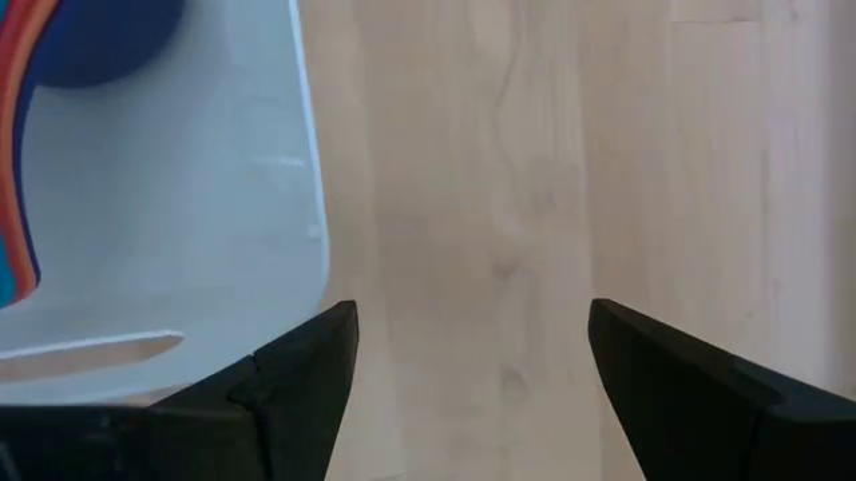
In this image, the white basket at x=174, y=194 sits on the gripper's left.
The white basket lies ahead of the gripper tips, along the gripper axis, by 6.5 cm.
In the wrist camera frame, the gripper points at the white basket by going up.
